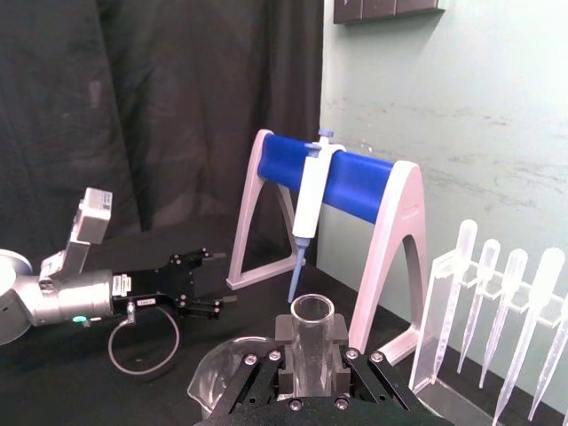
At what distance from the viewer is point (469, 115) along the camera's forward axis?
26.77 inches

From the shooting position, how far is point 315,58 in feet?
2.774

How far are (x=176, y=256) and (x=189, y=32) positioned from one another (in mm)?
538

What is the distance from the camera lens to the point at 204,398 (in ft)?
0.954

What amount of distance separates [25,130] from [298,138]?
592 millimetres

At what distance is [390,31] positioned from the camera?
2.519 feet

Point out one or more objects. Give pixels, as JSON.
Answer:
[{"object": "test tube", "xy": [312, 312]}]

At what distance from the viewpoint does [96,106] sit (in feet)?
2.306

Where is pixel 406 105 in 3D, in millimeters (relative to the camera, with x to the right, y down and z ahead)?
(275, -244, 782)

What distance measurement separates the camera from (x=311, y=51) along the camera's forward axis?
32.91 inches

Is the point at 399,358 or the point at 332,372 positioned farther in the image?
the point at 399,358

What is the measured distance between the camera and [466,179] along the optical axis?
2.349 feet

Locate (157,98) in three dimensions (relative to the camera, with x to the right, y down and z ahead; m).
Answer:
(-0.281, -0.257, 0.778)

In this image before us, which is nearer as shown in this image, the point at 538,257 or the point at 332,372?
the point at 332,372

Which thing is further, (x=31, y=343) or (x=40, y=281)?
(x=31, y=343)

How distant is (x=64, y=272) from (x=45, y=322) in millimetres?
69

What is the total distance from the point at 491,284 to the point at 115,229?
0.771 meters

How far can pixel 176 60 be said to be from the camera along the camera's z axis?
2.524 feet
